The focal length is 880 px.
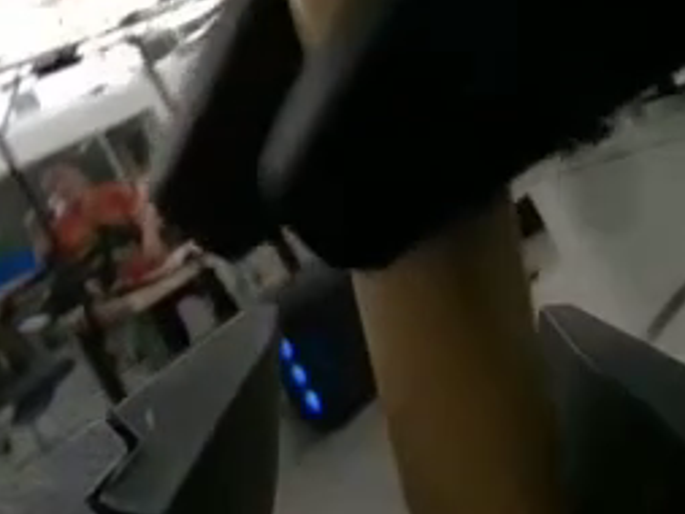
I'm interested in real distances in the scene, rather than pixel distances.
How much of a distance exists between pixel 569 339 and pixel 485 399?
0.050 feet

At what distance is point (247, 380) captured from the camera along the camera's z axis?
0.08 m

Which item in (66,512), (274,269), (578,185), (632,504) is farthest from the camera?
(578,185)

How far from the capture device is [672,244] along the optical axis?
344.5cm

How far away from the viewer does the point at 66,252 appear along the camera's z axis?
365.1 cm

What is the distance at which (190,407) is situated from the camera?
0.253 feet

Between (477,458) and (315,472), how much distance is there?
3226 mm

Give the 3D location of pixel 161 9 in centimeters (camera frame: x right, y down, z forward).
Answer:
(-102.9, -140.7, 490.1)

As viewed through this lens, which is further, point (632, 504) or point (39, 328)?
point (39, 328)

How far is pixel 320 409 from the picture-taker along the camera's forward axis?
348.6 cm

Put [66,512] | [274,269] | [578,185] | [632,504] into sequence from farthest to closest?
1. [578,185]
2. [274,269]
3. [632,504]
4. [66,512]

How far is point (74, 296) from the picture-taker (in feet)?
11.88

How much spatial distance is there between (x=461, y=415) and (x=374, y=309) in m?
0.01

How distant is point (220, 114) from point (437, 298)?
1.02 inches

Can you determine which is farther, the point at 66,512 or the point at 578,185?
the point at 578,185

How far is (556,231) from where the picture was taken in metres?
4.39

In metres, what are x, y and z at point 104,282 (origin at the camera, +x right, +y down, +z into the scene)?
(-0.978, 0.102, 3.625)

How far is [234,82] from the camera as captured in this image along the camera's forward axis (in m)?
0.08

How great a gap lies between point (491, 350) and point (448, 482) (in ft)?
0.05

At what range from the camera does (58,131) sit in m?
4.76

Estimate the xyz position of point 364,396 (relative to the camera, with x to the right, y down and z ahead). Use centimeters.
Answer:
(8.7, 55.2, 354.9)
